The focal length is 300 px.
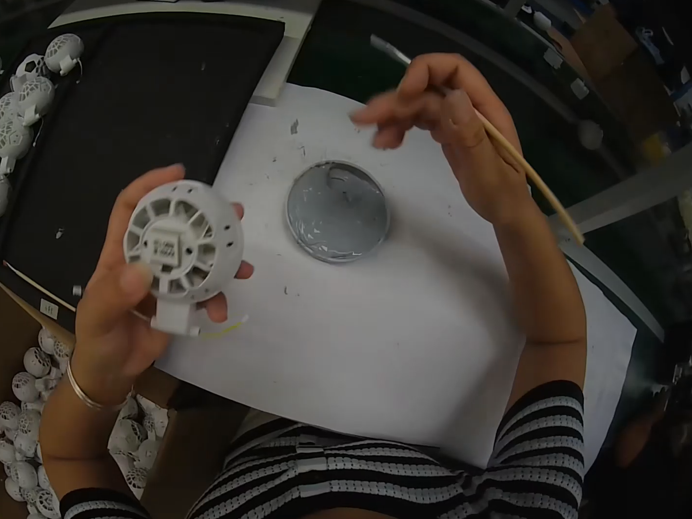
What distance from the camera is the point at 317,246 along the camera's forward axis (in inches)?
10.73

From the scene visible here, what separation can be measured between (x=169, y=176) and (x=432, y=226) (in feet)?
0.85

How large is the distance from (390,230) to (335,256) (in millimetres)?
66

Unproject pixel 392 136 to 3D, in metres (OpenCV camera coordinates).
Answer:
(0.030, -0.071, 0.166)

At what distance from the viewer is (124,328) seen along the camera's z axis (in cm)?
12.9

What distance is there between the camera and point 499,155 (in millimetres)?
139

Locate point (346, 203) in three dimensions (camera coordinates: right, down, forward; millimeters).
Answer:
(1, -54, 290)

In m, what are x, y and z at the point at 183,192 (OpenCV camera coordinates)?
(-0.073, -0.032, 0.121)

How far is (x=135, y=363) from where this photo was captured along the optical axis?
0.15m

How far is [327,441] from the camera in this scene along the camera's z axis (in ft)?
1.00

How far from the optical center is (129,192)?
0.12m

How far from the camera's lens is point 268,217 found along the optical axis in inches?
11.20

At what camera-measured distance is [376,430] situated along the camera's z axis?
0.886 feet

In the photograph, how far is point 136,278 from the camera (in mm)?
106

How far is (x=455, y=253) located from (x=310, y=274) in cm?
15.7
